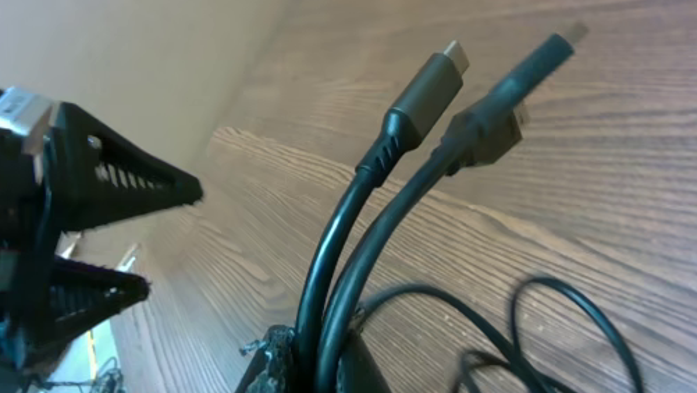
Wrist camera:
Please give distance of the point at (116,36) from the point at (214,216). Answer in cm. 40.2 cm
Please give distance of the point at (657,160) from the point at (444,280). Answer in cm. 17.1 cm
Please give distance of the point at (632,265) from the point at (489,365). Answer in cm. 11.2 cm
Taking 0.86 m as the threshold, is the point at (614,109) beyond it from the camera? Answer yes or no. no
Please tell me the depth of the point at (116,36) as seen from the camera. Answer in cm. 81.3 cm
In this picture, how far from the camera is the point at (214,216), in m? 0.732 m
